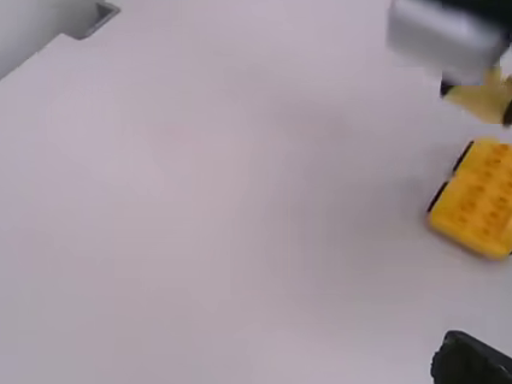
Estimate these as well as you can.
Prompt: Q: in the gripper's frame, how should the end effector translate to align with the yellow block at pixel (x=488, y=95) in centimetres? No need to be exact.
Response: right: 16 centimeters and up: 0 centimeters

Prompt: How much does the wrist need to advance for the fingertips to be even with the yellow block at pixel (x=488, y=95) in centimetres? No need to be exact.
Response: 18 centimeters

